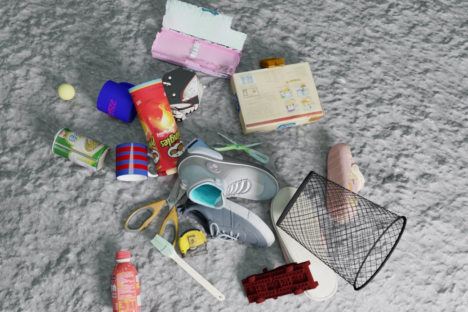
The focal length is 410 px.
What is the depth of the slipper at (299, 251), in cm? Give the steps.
Edges: (277, 193), (325, 300)
Real size across the view ≈ 27.8 cm
Apparent size = √((325 − 277)² + (300 − 193)²) = 117 px
Distance from the camera = focal length × real size / apparent size = 410 × 27.8 / 117 = 97.4 cm
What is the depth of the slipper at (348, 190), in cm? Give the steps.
Edges: (344, 143), (343, 221)
Real size across the view ≈ 19.3 cm
Apparent size = √((344 − 343)² + (221 − 143)²) = 78 px
Distance from the camera = focal length × real size / apparent size = 410 × 19.3 / 78 = 101.4 cm
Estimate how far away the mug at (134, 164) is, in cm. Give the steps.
Edges: (116, 174), (157, 175)
Real size across the view ≈ 10.0 cm
Apparent size = √((157 − 116)² + (175 − 174)²) = 41 px
Distance from the camera = focal length × real size / apparent size = 410 × 10.0 / 41 = 100.0 cm
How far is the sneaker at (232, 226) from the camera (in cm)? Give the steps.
Edges: (177, 211), (268, 227)
Real size across the view ≈ 21.5 cm
Apparent size = √((268 − 177)² + (227 − 211)²) = 92 px
Distance from the camera = focal length × real size / apparent size = 410 × 21.5 / 92 = 95.8 cm
